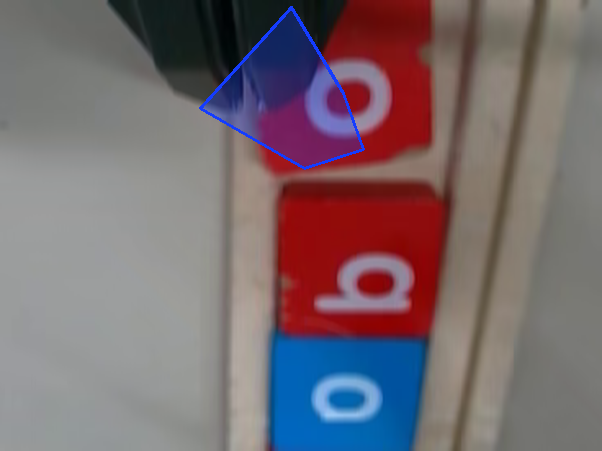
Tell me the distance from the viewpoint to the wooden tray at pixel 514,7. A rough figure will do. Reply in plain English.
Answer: Roughly 4 in from the viewpoint.
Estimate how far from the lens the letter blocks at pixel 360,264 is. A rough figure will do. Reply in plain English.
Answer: I'd say 5 in.
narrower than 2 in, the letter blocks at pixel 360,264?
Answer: yep
